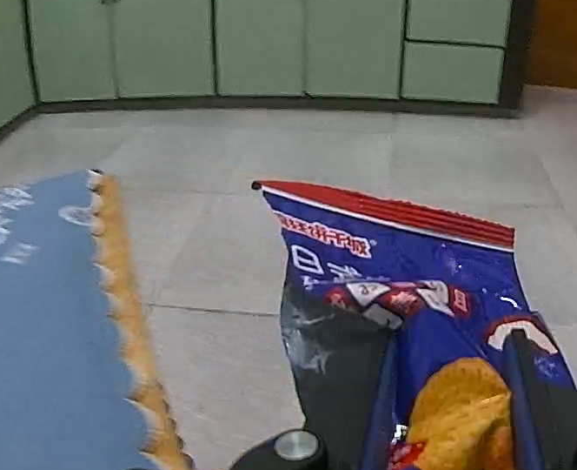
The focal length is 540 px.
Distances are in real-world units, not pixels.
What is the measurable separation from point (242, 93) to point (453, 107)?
843 mm

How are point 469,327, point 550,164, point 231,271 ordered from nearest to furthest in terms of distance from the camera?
point 469,327 → point 231,271 → point 550,164

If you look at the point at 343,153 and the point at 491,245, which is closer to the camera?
the point at 491,245

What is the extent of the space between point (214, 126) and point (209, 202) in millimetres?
587

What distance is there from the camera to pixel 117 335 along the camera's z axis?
1.021ft

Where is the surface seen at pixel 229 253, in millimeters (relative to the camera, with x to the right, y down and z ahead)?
(-143, 44, 1287)

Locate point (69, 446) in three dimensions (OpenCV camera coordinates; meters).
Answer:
(-0.116, 0.101, 0.236)

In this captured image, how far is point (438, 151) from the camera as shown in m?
1.69

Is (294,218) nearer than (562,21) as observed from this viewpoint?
Yes

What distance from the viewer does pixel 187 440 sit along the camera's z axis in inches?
32.84

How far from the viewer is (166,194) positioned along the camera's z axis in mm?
1565

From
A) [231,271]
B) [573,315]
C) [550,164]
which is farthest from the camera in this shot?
[550,164]

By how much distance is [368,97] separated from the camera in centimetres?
201.0

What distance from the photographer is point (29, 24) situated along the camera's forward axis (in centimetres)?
211.4

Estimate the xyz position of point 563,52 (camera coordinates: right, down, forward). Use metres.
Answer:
(1.293, -0.901, 2.237)

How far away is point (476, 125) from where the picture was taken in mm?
1886

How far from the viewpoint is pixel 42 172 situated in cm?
177.8

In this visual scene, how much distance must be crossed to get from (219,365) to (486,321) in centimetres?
89.9

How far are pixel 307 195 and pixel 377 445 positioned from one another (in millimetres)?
89

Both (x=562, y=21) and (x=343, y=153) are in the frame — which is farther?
(x=562, y=21)

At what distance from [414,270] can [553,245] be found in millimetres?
1227

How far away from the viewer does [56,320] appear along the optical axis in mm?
316

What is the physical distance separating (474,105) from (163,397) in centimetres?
192.1
